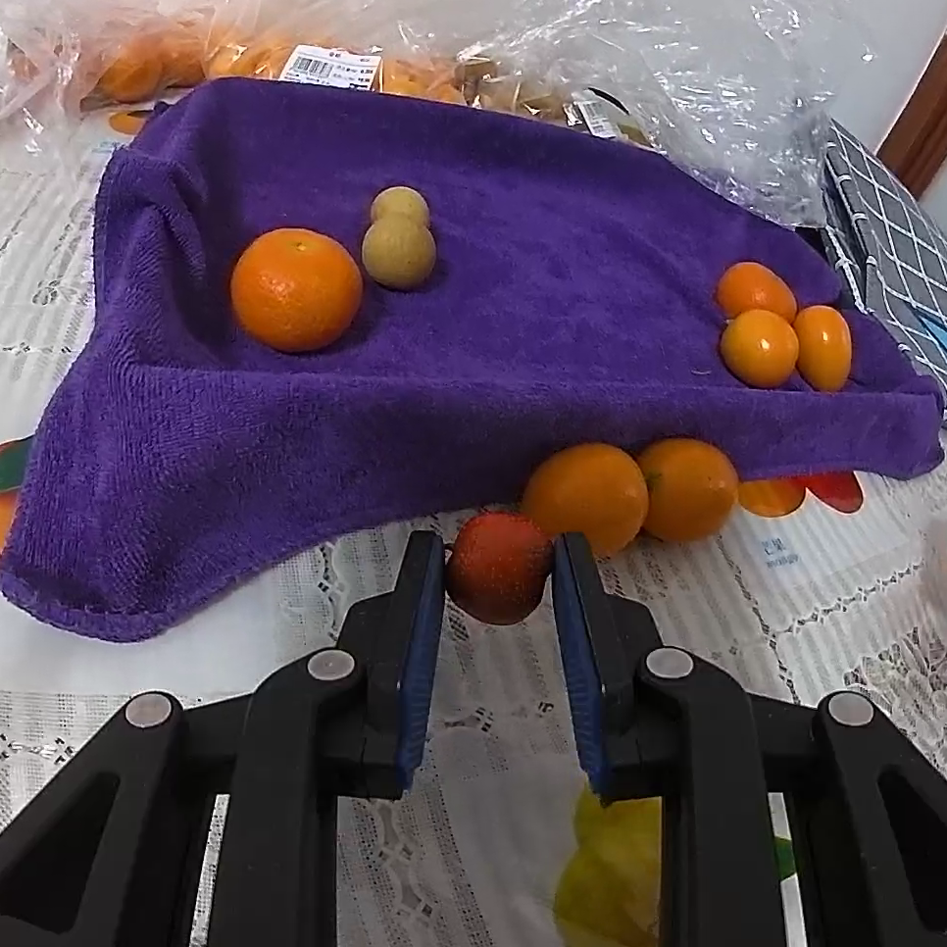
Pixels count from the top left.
Planning a pinch grasp: is the small red fruit @ (497, 567) narrower than the 0.03 metres finger gap?
yes
How far away from the viewer does the small red fruit @ (497, 567) sit? Roughly is fine. Use a full sentence.
By my estimate, the small red fruit @ (497, 567) is 0.11 metres from the camera.
how far is it the orange @ (296, 288) to the purple towel @ (192, 457)
Roughly is fine. Use a full sentence.
The distance separating the orange @ (296, 288) and the purple towel @ (192, 457) is roughly 0.07 metres.
